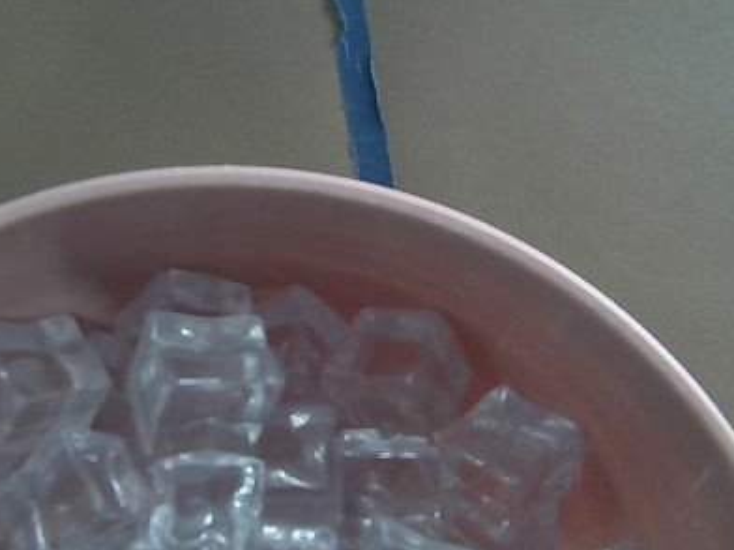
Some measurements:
Is point (x=661, y=289) less than 30 centimetres away from where the picture was taken? Reply YES or NO. -> YES
Tell which is farther away: point (x=322, y=403) or point (x=23, y=130). -> point (x=23, y=130)
What depth does the camera see point (x=695, y=537) at (cm)? Leave out the unit. -> 16.2
Is the separation between point (x=171, y=444) and the camera under 30 centimetres? Reply YES or NO. -> YES
Point (x=491, y=146) is how far from the camera (cm)? Leave out the unit. -> 24.3
What's the distance to point (x=45, y=337) from the camera position (cm)? Leave out the unit. -> 17.8
